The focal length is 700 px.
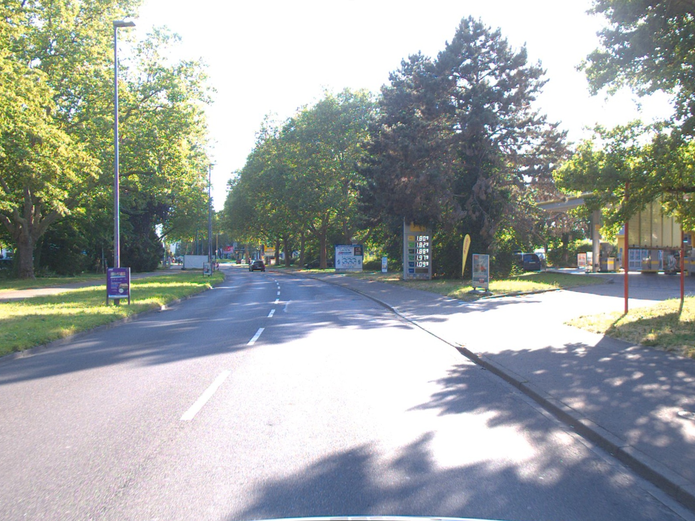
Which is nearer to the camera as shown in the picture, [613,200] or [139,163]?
[613,200]

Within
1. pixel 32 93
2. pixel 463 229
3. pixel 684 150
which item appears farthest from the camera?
pixel 463 229

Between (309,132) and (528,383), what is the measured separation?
6862 centimetres

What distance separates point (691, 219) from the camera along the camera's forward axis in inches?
749

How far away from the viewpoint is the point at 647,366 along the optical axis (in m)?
9.35

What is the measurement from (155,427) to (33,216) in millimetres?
40549

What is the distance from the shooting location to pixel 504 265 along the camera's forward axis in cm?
4562

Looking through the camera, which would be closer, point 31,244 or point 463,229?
point 463,229

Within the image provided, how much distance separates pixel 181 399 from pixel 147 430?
1.57 metres

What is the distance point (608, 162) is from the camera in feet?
54.2

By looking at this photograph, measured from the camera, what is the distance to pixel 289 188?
249 ft

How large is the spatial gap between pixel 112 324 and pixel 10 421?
10.6 meters

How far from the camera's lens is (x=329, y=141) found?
72.9 m

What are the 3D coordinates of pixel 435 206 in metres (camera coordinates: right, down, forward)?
(5.15, -3.05, 41.23)

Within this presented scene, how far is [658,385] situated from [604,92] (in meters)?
12.0

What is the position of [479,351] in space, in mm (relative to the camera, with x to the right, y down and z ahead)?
(2205, 1440, 11706)

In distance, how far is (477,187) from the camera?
35006 mm

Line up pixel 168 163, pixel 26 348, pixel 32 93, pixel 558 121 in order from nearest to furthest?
pixel 26 348 < pixel 32 93 < pixel 558 121 < pixel 168 163

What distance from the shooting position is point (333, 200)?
236ft

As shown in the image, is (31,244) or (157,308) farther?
(31,244)

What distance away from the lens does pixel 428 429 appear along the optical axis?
6.44 metres

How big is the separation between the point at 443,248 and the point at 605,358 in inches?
1333

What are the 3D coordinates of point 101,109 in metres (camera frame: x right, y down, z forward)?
(-16.45, -9.64, 46.84)
